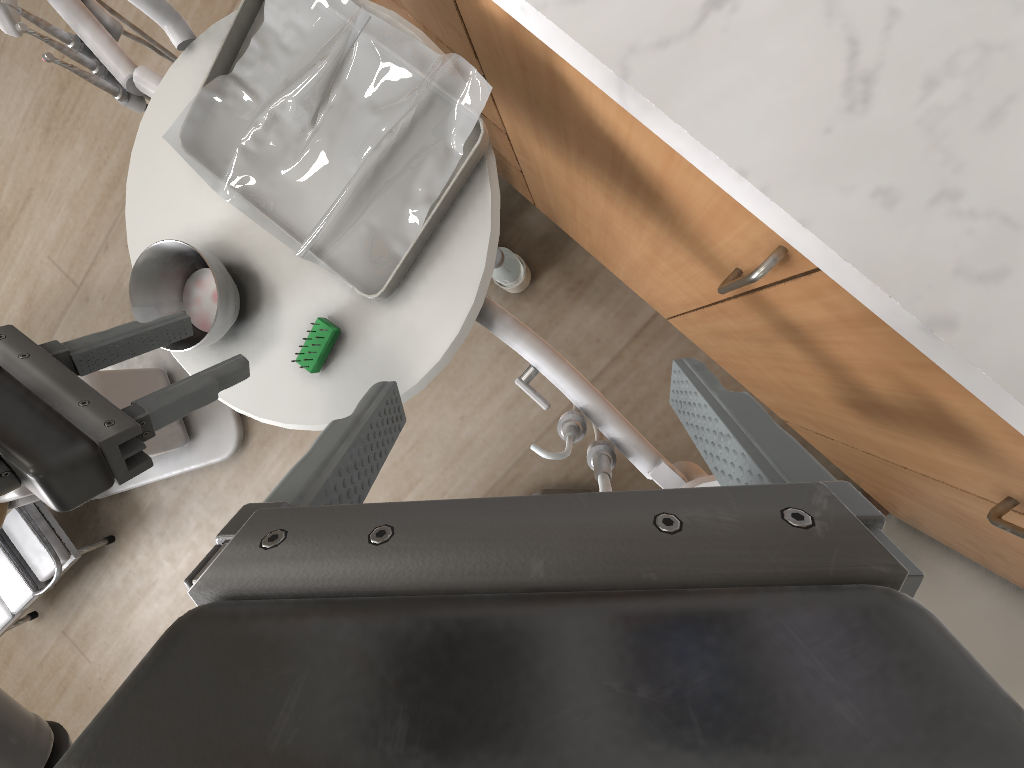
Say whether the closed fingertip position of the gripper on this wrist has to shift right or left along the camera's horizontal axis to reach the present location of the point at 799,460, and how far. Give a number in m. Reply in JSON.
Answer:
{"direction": "right", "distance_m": 0.061}

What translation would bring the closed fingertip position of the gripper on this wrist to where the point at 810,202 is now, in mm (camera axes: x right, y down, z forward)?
(192, -125, 102)

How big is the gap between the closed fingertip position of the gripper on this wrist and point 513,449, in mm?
1099

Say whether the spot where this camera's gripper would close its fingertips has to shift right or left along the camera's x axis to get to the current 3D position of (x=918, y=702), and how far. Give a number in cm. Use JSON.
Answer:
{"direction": "right", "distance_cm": 3.4}

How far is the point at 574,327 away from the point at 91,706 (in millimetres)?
2627

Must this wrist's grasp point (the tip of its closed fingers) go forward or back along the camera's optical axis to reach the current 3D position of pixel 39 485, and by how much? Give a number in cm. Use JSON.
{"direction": "forward", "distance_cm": 4.4}

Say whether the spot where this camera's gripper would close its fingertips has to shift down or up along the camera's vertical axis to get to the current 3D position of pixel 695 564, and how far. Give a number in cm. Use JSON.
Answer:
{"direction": "down", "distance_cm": 2.4}

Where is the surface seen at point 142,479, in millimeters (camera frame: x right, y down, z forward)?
(-1410, 364, 1507)

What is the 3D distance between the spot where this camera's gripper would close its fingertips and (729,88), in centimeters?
26.8

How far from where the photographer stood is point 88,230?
147.8 cm

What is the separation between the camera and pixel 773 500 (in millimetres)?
69

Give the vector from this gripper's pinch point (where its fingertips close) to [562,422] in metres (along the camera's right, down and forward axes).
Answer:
(0.051, 0.042, 0.298)

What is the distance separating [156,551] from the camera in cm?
156.9

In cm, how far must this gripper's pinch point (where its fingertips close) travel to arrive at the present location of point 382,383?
6.1

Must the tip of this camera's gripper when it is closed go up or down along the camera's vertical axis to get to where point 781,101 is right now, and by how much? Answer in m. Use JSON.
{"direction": "up", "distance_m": 0.191}

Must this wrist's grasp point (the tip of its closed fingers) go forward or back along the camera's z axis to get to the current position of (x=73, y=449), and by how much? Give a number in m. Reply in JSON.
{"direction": "forward", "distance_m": 0.049}

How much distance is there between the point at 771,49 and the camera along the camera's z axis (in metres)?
0.261

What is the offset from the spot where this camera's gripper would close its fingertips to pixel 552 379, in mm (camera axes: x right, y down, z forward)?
(40, -8, 304)

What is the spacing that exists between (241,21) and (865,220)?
0.607 meters

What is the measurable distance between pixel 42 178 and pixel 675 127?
2327mm
